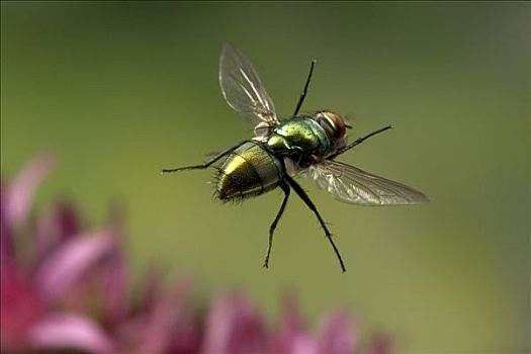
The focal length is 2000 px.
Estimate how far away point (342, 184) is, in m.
0.130
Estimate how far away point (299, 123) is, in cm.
13.6
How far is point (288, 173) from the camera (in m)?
0.129
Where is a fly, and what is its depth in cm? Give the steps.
Location: (291, 153)
Edge pixels: (220, 86), (425, 201)
Size in the image = √((425 − 220)² + (201 − 86)²) = 235 px
Physical size ≈ 1.6 cm
Depth = focal length × physical size ÷ size in the image = 2000 × 1.6 ÷ 235 = 13.6 cm
